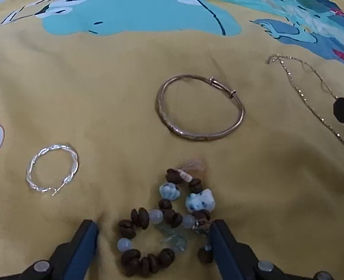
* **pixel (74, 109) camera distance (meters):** 0.151
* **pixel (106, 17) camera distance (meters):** 0.272
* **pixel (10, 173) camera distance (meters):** 0.110
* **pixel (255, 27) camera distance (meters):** 0.303
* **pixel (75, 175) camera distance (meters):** 0.117
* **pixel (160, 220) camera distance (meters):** 0.107
